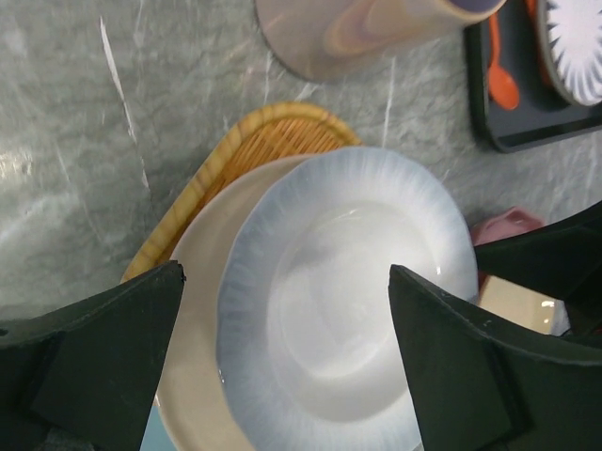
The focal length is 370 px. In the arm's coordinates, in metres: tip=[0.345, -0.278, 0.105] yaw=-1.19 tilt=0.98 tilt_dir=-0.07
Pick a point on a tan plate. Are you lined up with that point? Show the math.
Tan plate: at (285, 129)
Where the gripper would land if lowered straight down: (256, 263)
Offset right in the image ≈ 0.038 m
Offset up in the image ≈ 0.073 m
Image right, in the arm's axes = (cos(yaw), sin(yaw)) = (cos(-1.19), sin(-1.19)) = (0.372, -0.928)
Image up, in the arm's axes = (-sin(yaw), cos(yaw)) = (0.928, 0.372)
Move = offset right × image right + offset up × image up = 0.038 × (0.372, -0.928) + 0.073 × (0.928, 0.372) = (0.082, -0.008) m
Goal = tip + move = (0.345, -0.278) + (0.082, -0.008) = (0.427, -0.286) m
Distance to move = √(0.082² + (-0.008)²) = 0.082 m
Lined up (within 0.02 m)? 0.082 ≥ 0.02, so no
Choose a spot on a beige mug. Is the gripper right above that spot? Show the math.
Beige mug: at (323, 39)
Where the gripper would land if lowered straight down: (256, 263)
Offset right in the image ≈ 0.044 m
Offset up in the image ≈ 0.117 m
Image right, in the arm's axes = (cos(yaw), sin(yaw)) = (cos(-1.19), sin(-1.19)) = (0.372, -0.928)
Image up, in the arm's axes = (-sin(yaw), cos(yaw)) = (0.928, 0.372)
Move = offset right × image right + offset up × image up = 0.044 × (0.372, -0.928) + 0.117 × (0.928, 0.372) = (0.125, 0.003) m
Goal = tip + move = (0.345, -0.278) + (0.125, 0.003) = (0.470, -0.275) m
Distance to move = √(0.125² + 0.003²) = 0.125 m
Lined up (within 0.02 m)? 0.125 ≥ 0.02, so no
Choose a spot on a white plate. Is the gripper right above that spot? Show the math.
White plate: at (310, 361)
Where the gripper would land if lowered straight down: (256, 263)
Offset right in the image ≈ 0.052 m
Offset up in the image ≈ -0.067 m
Image right, in the arm's axes = (cos(yaw), sin(yaw)) = (cos(-1.19), sin(-1.19)) = (0.372, -0.928)
Image up, in the arm's axes = (-sin(yaw), cos(yaw)) = (0.928, 0.372)
Move = offset right × image right + offset up × image up = 0.052 × (0.372, -0.928) + (-0.067) × (0.928, 0.372) = (-0.043, -0.073) m
Goal = tip + move = (0.345, -0.278) + (-0.043, -0.073) = (0.302, -0.351) m
Distance to move = √((-0.043)² + (-0.073)²) = 0.085 m
Lined up (within 0.02 m)? 0.085 ≥ 0.02, so no
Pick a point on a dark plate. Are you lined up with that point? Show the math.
Dark plate: at (544, 119)
Where the gripper would land if lowered straight down: (256, 263)
Offset right in the image ≈ 0.381 m
Offset up in the image ≈ 0.133 m
Image right, in the arm's axes = (cos(yaw), sin(yaw)) = (cos(-1.19), sin(-1.19)) = (0.372, -0.928)
Image up, in the arm's axes = (-sin(yaw), cos(yaw)) = (0.928, 0.372)
Move = offset right × image right + offset up × image up = 0.381 × (0.372, -0.928) + 0.133 × (0.928, 0.372) = (0.265, -0.304) m
Goal = tip + move = (0.345, -0.278) + (0.265, -0.304) = (0.610, -0.582) m
Distance to move = √(0.265² + (-0.304)²) = 0.403 m
Lined up (within 0.02 m)? 0.403 ≥ 0.02, so no
